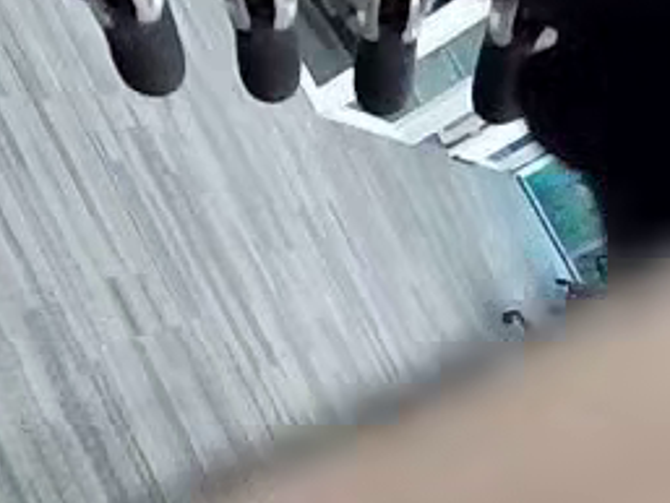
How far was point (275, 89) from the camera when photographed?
17.8 centimetres

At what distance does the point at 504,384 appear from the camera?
0.045 m

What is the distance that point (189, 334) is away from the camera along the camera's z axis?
1297 millimetres

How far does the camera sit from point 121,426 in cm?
108.4

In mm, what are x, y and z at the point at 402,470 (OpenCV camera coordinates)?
(4, 13, 46)

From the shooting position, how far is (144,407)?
1138 millimetres

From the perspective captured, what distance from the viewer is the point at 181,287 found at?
134.2 centimetres

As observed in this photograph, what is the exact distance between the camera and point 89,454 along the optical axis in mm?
1009

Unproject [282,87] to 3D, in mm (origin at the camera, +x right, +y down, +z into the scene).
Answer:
(-12, -37, 177)

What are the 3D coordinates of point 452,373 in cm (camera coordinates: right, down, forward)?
(0.8, 0.8, 5.0)

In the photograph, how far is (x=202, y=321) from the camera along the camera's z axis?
134.2 cm

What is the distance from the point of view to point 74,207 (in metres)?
1.231

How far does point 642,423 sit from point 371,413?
0.076ft
